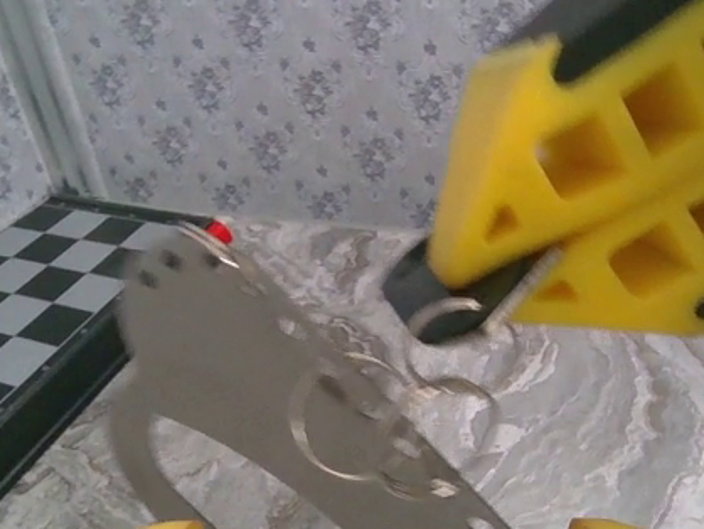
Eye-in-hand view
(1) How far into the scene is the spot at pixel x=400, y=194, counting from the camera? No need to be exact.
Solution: ~28 inches
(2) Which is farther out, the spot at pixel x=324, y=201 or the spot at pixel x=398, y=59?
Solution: the spot at pixel x=324, y=201
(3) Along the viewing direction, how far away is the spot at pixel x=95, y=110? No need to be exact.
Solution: ~30 inches
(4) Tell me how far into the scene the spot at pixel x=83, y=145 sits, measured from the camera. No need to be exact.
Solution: ~31 inches
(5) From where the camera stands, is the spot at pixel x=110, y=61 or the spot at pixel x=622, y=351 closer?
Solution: the spot at pixel x=622, y=351
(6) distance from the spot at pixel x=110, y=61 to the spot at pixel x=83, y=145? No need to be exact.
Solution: ~4 inches
